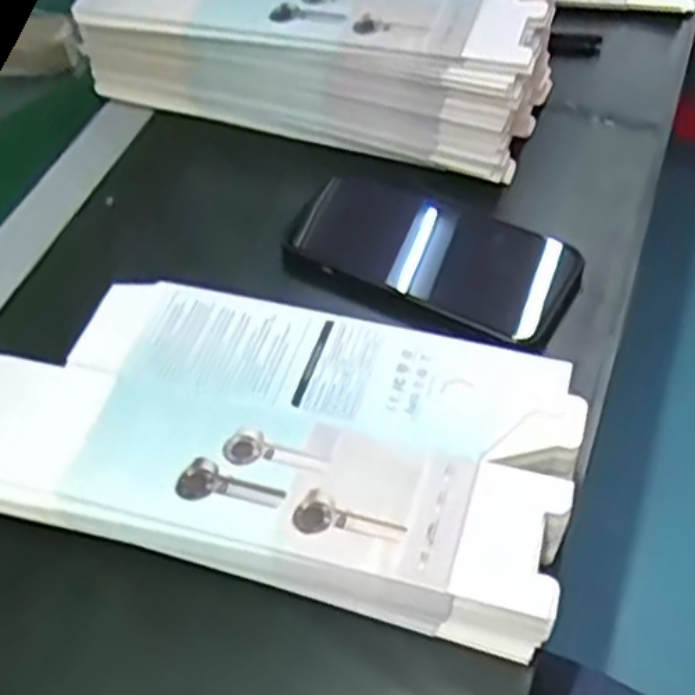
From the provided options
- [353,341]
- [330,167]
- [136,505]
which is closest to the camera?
[136,505]

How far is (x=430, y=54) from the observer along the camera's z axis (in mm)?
499

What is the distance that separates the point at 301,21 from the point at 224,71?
5.6 cm

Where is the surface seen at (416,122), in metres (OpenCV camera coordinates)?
(0.039, -0.126, 0.512)

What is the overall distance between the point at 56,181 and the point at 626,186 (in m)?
0.342

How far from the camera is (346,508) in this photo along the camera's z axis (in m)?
0.357

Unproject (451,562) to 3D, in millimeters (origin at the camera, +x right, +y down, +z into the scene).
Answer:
(39, 80, 341)

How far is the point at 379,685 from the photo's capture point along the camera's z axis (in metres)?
0.358

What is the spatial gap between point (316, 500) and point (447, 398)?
2.78 inches

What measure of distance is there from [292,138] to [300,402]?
227 mm

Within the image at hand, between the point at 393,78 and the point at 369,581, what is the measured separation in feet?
0.936

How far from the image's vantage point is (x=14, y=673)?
0.375 metres

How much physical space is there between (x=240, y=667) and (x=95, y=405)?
126mm

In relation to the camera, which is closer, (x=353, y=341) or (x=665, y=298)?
(x=353, y=341)

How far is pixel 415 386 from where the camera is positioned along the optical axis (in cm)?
39.3

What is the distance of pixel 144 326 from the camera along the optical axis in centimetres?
42.5

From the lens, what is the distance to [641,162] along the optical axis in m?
0.537

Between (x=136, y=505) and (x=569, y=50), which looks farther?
(x=569, y=50)

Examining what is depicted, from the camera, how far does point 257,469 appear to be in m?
0.372

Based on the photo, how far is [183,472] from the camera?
37.4cm

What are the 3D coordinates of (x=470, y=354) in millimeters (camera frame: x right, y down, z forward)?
(54, 3, 400)

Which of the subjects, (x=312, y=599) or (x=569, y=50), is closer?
(x=312, y=599)

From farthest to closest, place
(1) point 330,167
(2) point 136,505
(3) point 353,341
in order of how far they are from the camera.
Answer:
(1) point 330,167 → (3) point 353,341 → (2) point 136,505
